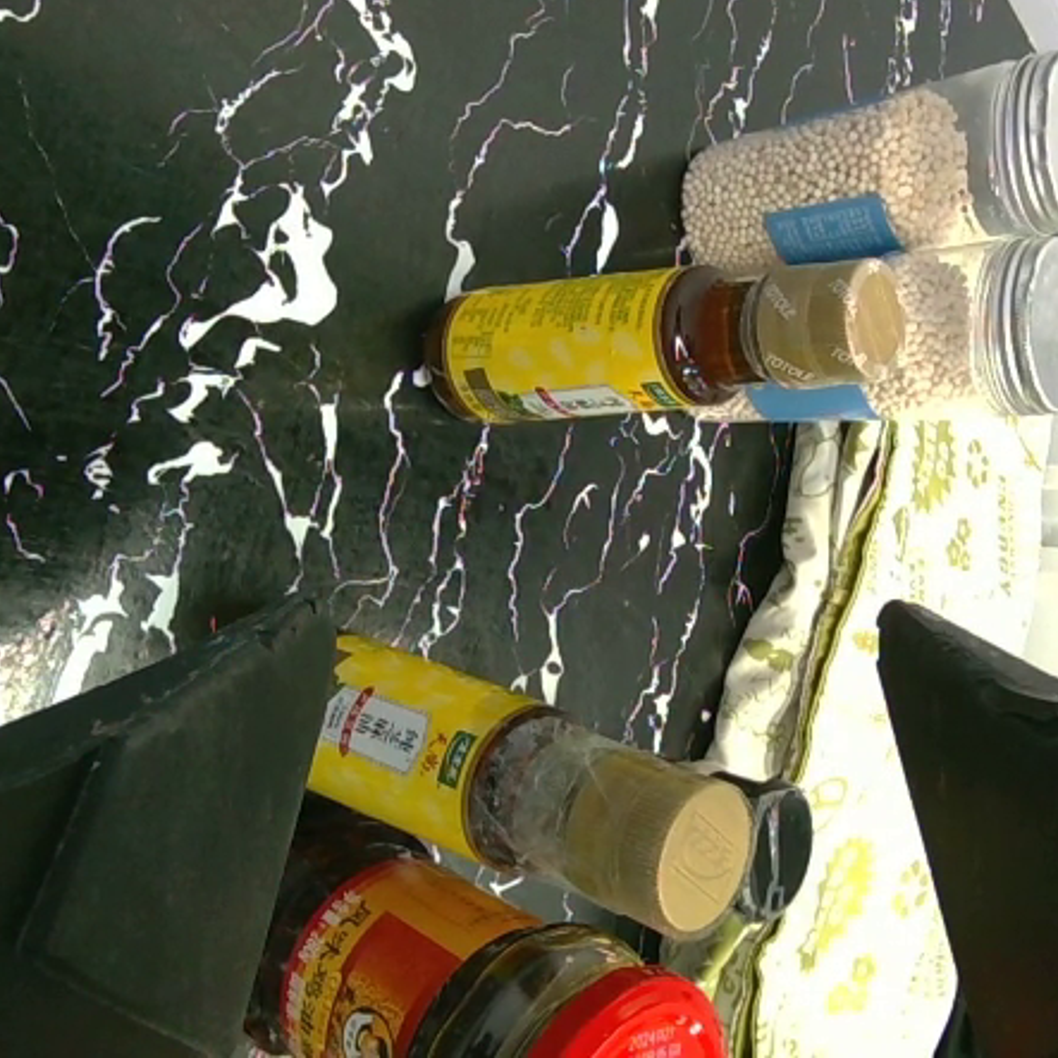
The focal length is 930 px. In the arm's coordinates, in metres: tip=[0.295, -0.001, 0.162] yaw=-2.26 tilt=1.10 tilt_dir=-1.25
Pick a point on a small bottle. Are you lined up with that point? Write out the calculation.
Small bottle: pixel (431, 748)
Where the gripper would land, going straight down: (214, 555)
Error right in the picture ≈ 0.013 m
Error up in the picture ≈ -0.039 m
Picture right, in the arm's axes = (cos(yaw), sin(yaw)) = (cos(-2.26), sin(-2.26)) = (-0.636, -0.772)
Picture up, in the arm's axes = (-sin(yaw), cos(yaw)) = (0.772, -0.636)
Move = error right · picture right + error up · picture up = 0.013 · (-0.636, -0.772) + (-0.039) · (0.772, -0.636) = (-0.038, 0.015) m
Target = tip + move = (0.295, -0.001) + (-0.038, 0.015) = (0.257, 0.014) m
Distance to move = √((-0.038)² + 0.015²) = 0.041 m
Lined up (within 0.02 m)? 0.041 ≥ 0.02, so no
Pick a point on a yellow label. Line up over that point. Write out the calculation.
Yellow label: pixel (548, 352)
Where the gripper would land, going straight down: (214, 555)
Error right in the picture ≈ 0.066 m
Error up in the picture ≈ 0.057 m
Picture right, in the arm's axes = (cos(yaw), sin(yaw)) = (cos(-2.26), sin(-2.26)) = (-0.636, -0.772)
Picture up, in the arm's axes = (-sin(yaw), cos(yaw)) = (0.772, -0.636)
Move = error right · picture right + error up · picture up = 0.066 · (-0.636, -0.772) + 0.057 · (0.772, -0.636) = (0.002, -0.087) m
Target = tip + move = (0.295, -0.001) + (0.002, -0.087) = (0.297, -0.088) m
Distance to move = √(0.002² + (-0.087)²) = 0.087 m
Lined up to begin with (within 0.02 m)? 0.087 ≥ 0.02, so no
